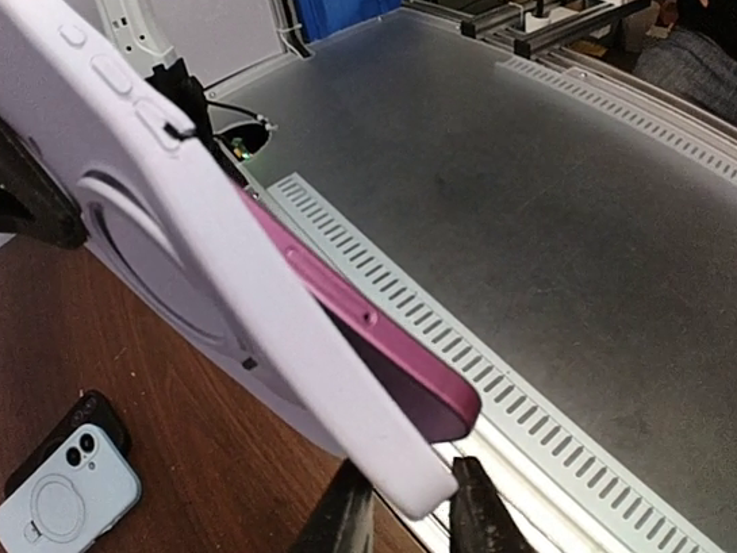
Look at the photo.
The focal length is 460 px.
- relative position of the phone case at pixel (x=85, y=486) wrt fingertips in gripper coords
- Looks like 9.8 inches left, 7.5 inches down and 3.6 inches forward.
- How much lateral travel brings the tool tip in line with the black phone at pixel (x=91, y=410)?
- 10.7 inches left.
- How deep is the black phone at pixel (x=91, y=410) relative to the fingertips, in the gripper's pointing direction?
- 6.1 inches in the pointing direction.
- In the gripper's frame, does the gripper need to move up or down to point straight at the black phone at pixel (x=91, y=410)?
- In gripper coordinates, the vertical direction toward the black phone at pixel (x=91, y=410) is down.
